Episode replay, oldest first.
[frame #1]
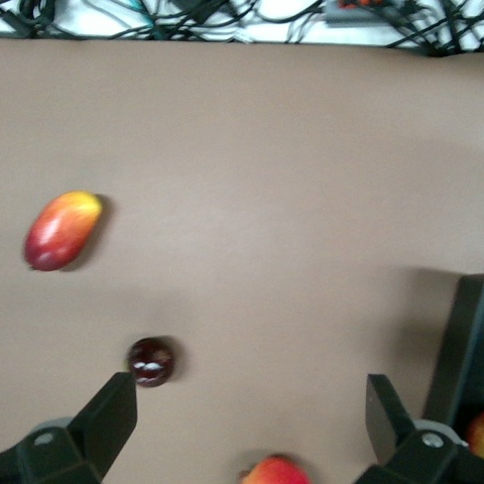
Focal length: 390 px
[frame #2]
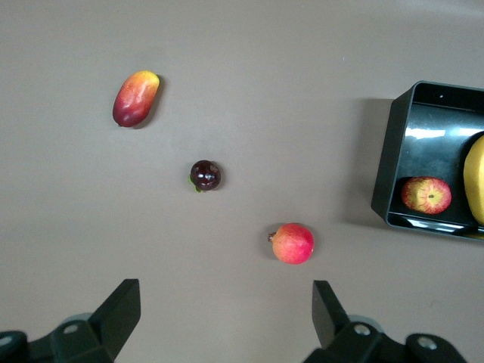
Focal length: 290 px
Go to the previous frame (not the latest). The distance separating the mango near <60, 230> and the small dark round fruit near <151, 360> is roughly 197 millimetres.
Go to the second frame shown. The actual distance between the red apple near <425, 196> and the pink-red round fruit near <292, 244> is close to 248 millimetres.
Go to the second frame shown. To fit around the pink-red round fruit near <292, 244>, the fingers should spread 81 millimetres.
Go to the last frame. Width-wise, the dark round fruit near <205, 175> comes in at 60 millimetres.
